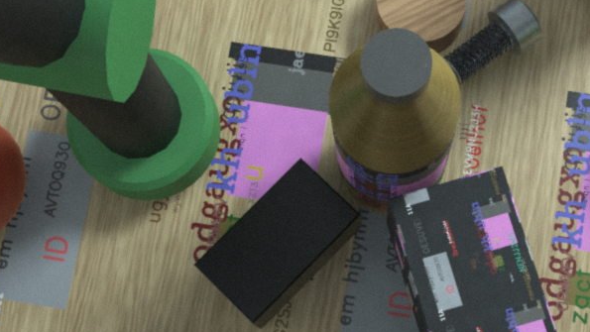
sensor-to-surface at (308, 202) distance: 59.1 centimetres
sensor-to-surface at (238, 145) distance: 64.4 centimetres
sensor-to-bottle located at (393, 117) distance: 47.3 centimetres
